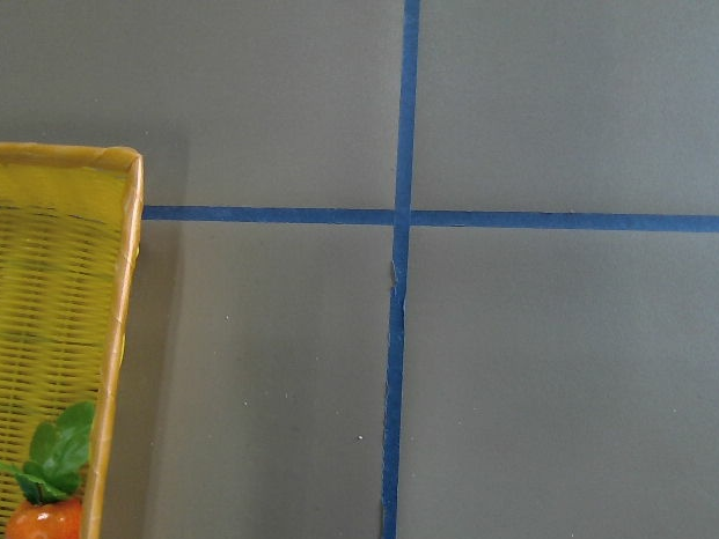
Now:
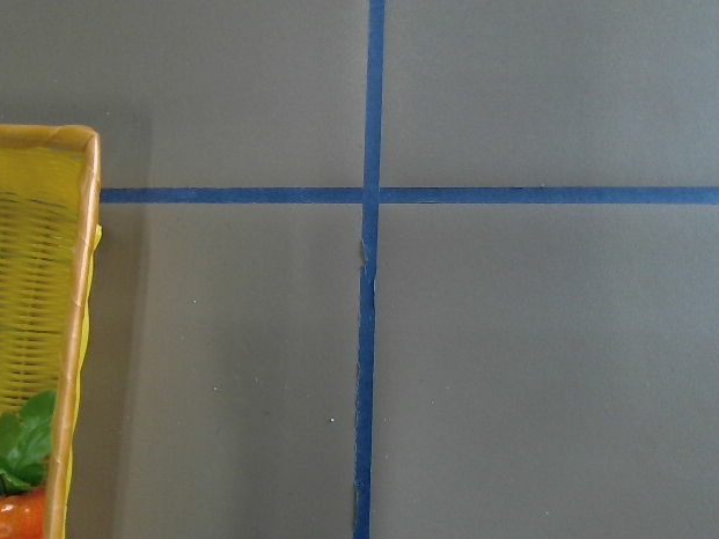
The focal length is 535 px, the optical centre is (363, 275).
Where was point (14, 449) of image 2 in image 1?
[50, 458]
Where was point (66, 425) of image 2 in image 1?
[105, 437]
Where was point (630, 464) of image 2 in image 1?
[655, 489]
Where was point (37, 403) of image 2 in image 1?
[74, 413]
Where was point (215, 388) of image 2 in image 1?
[246, 403]
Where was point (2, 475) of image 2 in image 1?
[40, 485]
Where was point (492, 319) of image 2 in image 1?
[520, 342]
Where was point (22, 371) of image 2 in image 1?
[58, 382]
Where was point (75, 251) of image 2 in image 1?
[118, 268]
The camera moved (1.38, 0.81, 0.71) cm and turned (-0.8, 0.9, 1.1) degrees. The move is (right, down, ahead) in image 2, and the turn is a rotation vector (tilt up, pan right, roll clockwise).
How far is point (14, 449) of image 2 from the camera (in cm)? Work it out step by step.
Same point in image 1: (50, 458)
Lens distortion: small
With the camera's turn undone = (50, 458) rotated by (0.8, -0.9, -1.1) degrees = (44, 457)
Disparity in x = 44 - 14 = 30 px
Pixels from centre = 44 - 363 = -319 px
Depth = (focal length * move right - pixels from centre * move ahead) / disparity = (535 * 1.38 - (-319) * 0.71) / 30 = (738.3 - (-226.49)) / 30 = 964.79 / 30 = 32.2 cm
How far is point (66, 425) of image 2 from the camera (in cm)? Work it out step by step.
Same point in image 1: (105, 437)
Lens distortion: small
With the camera's turn undone = (105, 437) rotated by (0.8, -0.9, -1.1) degrees = (99, 435)
Disparity in x = 99 - 66 = 33 px
Pixels from centre = 99 - 363 = -264 px
Depth = (focal length * move right - pixels from centre * move ahead) / disparity = (535 * 1.38 - (-264) * 0.71) / 33 = (738.3 - (-187.44)) / 33 = 925.74 / 33 = 28.1 cm
